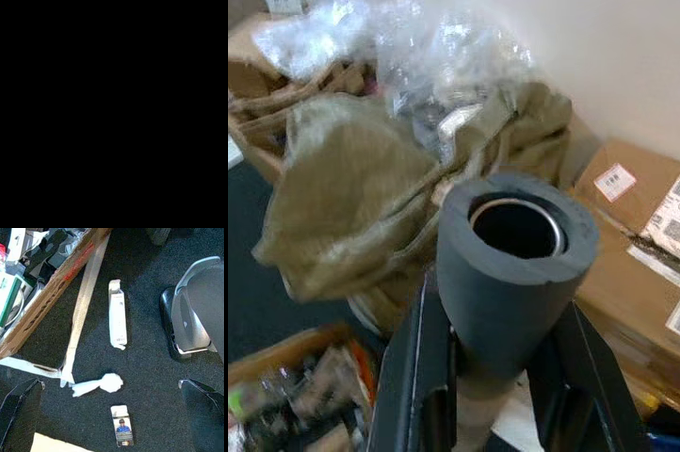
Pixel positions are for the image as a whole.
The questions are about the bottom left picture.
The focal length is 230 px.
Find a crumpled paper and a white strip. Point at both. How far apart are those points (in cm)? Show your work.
Crumpled paper: pixel (97, 386), depth: about 62.9 cm
White strip: pixel (86, 300), depth: about 60.5 cm
Difference in the image plane: about 23.1 cm
Depth difference = 62.9 - 60.5 = 2.4 cm
Total distance = sqrt(difference in the image plane^2 + depth difference^2) = sqrt(23.1^2 + 2.4^2) = 23.2 cm
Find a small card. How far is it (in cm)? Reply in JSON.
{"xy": [123, 425], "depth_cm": 64.3}
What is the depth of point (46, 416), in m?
0.684
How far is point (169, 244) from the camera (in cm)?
56.4
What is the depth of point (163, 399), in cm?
63.9
